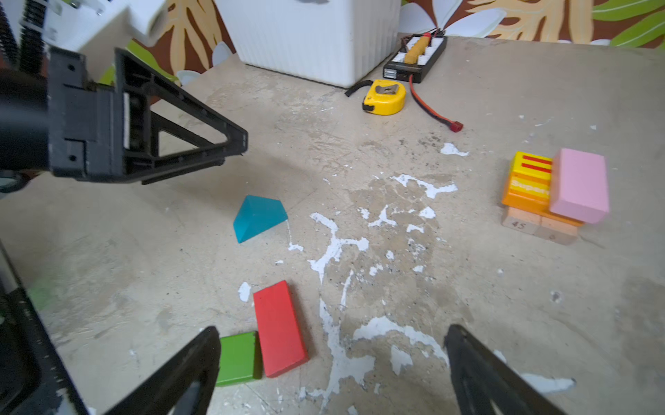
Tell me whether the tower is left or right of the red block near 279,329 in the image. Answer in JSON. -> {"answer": "right"}
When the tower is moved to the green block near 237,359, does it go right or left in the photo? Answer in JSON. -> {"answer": "left"}
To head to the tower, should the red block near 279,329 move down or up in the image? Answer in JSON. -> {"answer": "up"}
